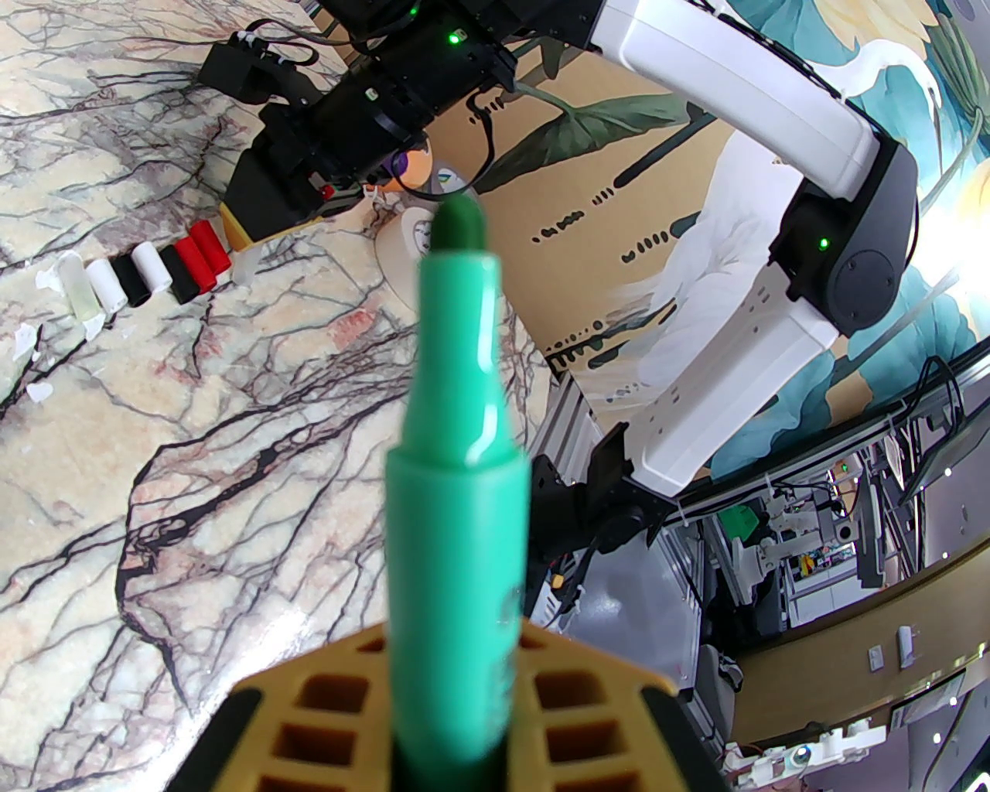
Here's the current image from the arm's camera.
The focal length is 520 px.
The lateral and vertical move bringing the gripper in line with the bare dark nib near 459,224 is 0.6 cm to the right and 7.4 cm up.
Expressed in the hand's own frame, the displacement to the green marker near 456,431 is 0.5 cm to the right, 5.7 cm up and 2.2 cm back.
